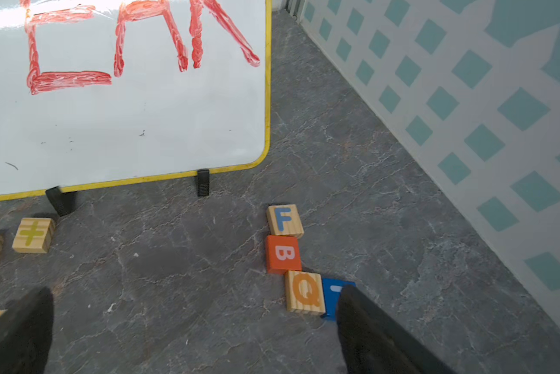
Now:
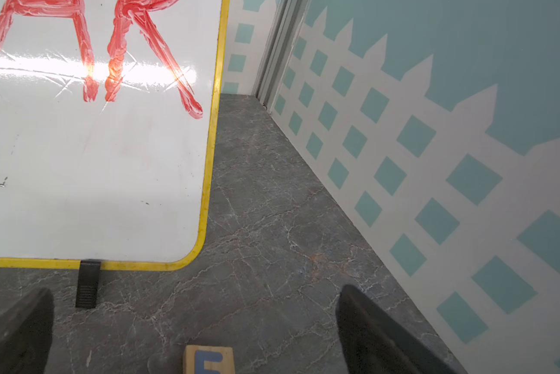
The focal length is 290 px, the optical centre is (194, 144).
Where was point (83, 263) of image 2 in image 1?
[198, 171]
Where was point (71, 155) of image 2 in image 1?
[178, 108]
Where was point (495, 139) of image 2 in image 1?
[489, 37]
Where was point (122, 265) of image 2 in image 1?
[221, 169]
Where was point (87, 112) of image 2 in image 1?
[183, 78]
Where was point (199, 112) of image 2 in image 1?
[257, 62]
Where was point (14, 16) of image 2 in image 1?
[126, 23]
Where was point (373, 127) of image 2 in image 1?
[395, 30]
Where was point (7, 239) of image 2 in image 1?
[152, 165]
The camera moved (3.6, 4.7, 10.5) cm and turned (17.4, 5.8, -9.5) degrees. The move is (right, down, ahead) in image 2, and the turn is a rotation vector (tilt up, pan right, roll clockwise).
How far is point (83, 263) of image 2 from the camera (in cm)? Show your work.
In image 1: (198, 171)
Lens distortion: small, but non-square pixels can throw off triangulation
Depth by eye: about 19.5 cm
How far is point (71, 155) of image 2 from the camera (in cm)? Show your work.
In image 1: (178, 108)
Lens distortion: small
Without the rotation = (178, 108) rotated by (-17.4, -5.8, 9.5) degrees = (147, 192)
Parallax in x = 147 - 71 = 76 px
Pixels from centre = 147 - 194 = -47 px
Depth = (focal length * move right - pixels from centre * move ahead) / parallax = (290 * 3.6 - (-47) * 10.5) / 76 = (1044 - (-493.5)) / 76 = 1537.5 / 76 = 20.2 cm
